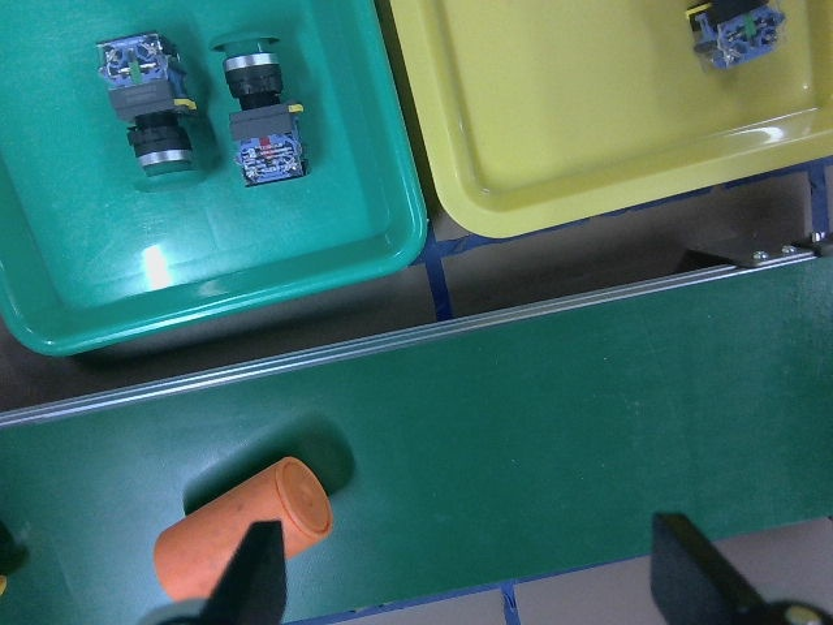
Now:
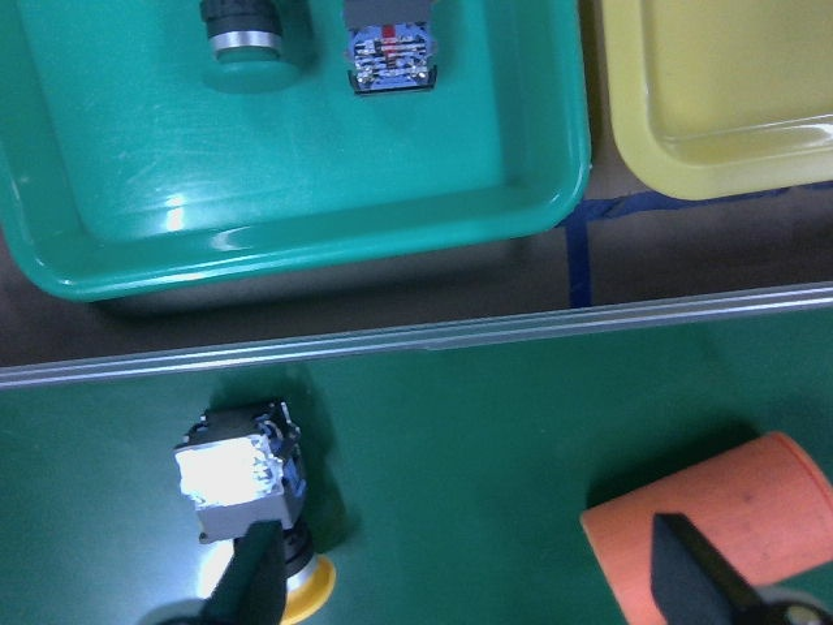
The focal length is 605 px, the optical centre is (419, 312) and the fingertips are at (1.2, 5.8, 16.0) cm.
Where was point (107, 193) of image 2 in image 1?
[75, 272]
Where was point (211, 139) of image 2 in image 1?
[150, 225]
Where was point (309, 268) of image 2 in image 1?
[233, 314]
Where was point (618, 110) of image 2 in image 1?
[438, 179]
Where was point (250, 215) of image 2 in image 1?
[186, 277]
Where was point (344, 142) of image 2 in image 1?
[249, 217]
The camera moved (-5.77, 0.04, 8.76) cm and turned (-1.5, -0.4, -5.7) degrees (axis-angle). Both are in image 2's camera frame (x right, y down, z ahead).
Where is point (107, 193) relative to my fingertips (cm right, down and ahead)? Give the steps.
Same point in image 1: (75, 272)
Lens distortion: small
Corrected for the turn = (75, 272) rotated by (1.5, 0.4, 5.7) degrees = (86, 223)
Shift in y = 223 − 193 = 30 px
Pixels from centre = 223 − 312 = -89 px
Depth = (focal length × move down − pixels from centre × move ahead) / shift = (605 × 0.04 − (-89) × 8.76) / 30 = (24.2 − (-779.64)) / 30 = 803.84 / 30 = 26.8 cm
Right of the camera = (x − centre x) × depth / focal length = (107 − 419) × 26.8 / 605 = -13.8 cm
Down from the camera = (y − centre y) × depth / focal length = (193 − 312) × 26.8 / 605 = -5.3 cm
Offset = (right, down, depth) − fingertips = (-13.8, -5.3, 26.8) − (1.2, 5.8, 16.0) = (-15.0, -11.1, 10.8) cm
Between the fingers? no
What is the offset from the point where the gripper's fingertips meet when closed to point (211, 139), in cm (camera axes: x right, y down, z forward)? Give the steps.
Same point in image 1: (150, 225)
Lens distortion: small
Corrected for the turn = (150, 225) rotated by (1.5, 0.4, 5.7) degrees = (165, 183)
Shift in x = 165 − 211 = -46 px
Pixels from centre = 165 − 419 = -254 px
Depth = (focal length × move right − pixels from centre × move ahead) / shift = (605 × (-5.77) − (-254) × 8.76) / (-46) = (-3490.85 − (-2225.04)) / (-46) = -1265.81 / (-46) = 27.5 cm
Right of the camera = (x − centre x) × depth / focal length = (211 − 419) × 27.5 / 605 = -9.5 cm
Down from the camera = (y − centre y) × depth / focal length = (139 − 312) × 27.5 / 605 = -7.9 cm
Offset = (right, down, depth) − fingertips = (-9.5, -7.9, 27.5) − (1.2, 5.8, 16.0) = (-10.7, -13.7, 11.5) cm
Between the fingers? no
